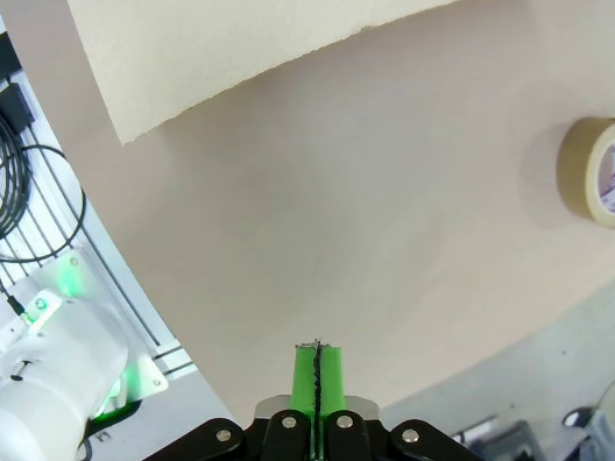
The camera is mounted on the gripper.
Guess how far the spot at 23,212 is from the lens.
=> Approximately 0.465 m
what is distance of the spot at 586,41 to the camera
=> Approximately 0.344 m
How far is the spot at 528,422 from where the picture was taken?
=> Approximately 1.675 m
